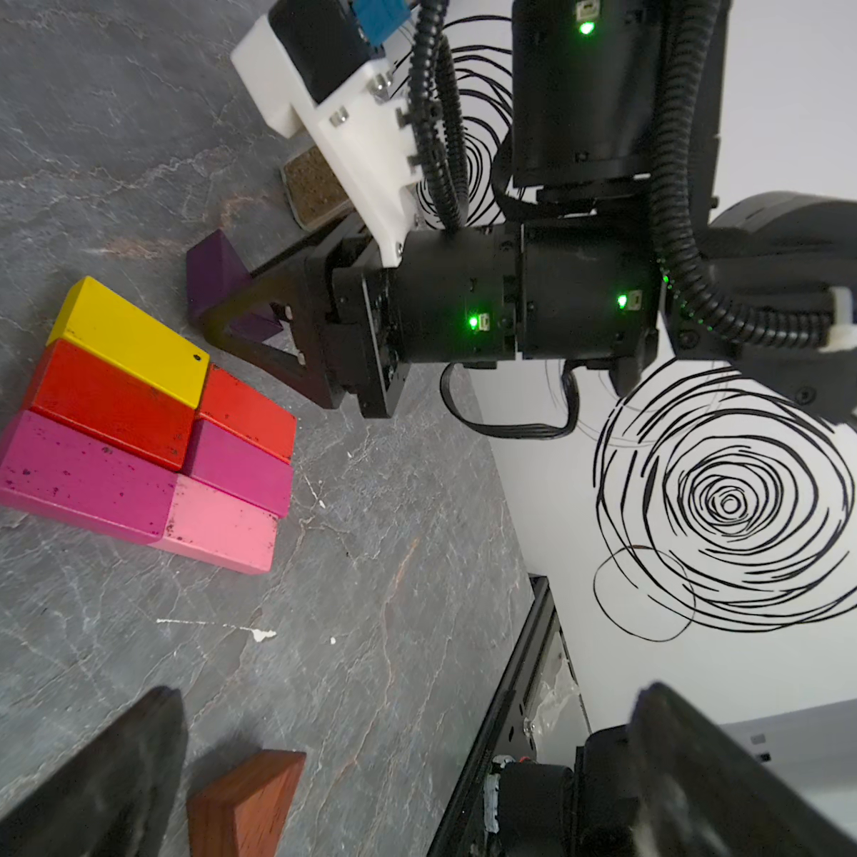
Q: Sideways, where's the yellow brick compared to the fingertips? (in centimetres) Return JSON. Use signs: + is right.
A: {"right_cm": -12.4}
Q: Give the sideways, vertical and forward/back distances from the fingertips to the rectangle at (83, 391). (in centimetres) Return JSON. Positive means right and up and forward.
A: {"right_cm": -12.4, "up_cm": 1.8, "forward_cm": 11.0}
Q: Project the fingertip-to-yellow brick vector onto the approach axis: how long is it? (in centimetres) Return JSON.
A: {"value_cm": 13.4}
Q: How much does the wrist need to advance for the fingertips to be even with the pink block at (64, 477)? (in centimetres) Return JSON.
A: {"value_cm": 8.5}
